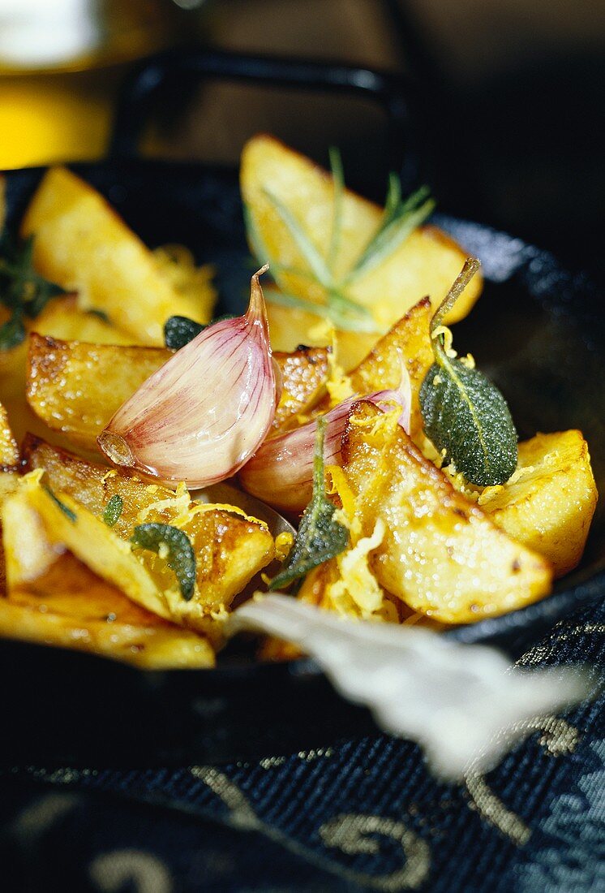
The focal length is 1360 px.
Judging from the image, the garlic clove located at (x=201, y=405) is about 4.1 centimetres long.
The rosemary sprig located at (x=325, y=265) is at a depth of 31.0 centimetres.
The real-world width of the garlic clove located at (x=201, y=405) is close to 2.1 centimetres.
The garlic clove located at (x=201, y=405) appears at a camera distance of 23.1 centimetres.
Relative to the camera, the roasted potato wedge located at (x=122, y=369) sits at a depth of 25.3 centimetres.
